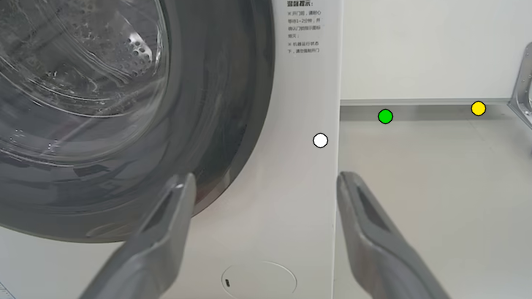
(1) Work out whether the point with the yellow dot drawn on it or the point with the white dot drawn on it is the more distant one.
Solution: The point with the yellow dot drawn on it
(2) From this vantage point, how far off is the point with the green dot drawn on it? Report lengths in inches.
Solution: Roughly 45.4 inches
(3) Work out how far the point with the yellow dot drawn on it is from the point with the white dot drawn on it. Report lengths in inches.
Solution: Roughly 34.7 inches
